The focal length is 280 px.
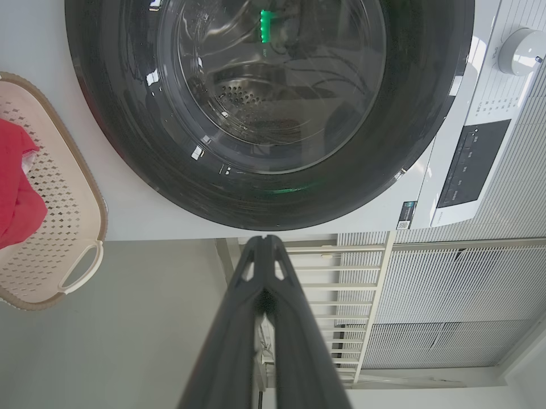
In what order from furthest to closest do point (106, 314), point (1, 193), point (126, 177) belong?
point (106, 314), point (126, 177), point (1, 193)

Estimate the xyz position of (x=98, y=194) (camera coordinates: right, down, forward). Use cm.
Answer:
(-31.9, -1.8, 49.3)

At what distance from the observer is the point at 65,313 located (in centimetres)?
58.5

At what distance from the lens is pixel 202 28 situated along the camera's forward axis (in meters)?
0.381

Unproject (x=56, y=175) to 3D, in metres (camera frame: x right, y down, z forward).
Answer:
(-0.374, -0.050, 0.460)

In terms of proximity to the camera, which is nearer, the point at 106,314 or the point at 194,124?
the point at 194,124

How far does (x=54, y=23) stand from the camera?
0.374 metres

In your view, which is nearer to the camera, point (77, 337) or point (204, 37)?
point (204, 37)

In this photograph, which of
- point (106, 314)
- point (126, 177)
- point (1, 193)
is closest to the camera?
point (1, 193)

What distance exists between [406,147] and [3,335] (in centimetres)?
73.5

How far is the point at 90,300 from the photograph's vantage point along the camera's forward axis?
672 mm

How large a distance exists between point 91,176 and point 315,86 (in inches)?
16.16

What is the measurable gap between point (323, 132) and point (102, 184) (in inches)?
15.81

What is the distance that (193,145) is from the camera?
46.3 centimetres

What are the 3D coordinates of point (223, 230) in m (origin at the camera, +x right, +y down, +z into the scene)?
(-0.094, 0.050, 0.523)

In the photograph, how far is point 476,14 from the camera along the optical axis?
0.338 metres

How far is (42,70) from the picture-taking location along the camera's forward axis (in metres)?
0.405

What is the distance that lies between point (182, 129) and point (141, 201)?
161 millimetres

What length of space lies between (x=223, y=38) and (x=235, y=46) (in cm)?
2.0

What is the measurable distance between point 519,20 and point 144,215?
2.058 ft

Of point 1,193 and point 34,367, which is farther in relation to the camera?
point 34,367

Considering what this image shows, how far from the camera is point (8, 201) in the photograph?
1.125 feet

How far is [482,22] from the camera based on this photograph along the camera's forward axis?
34.2 centimetres
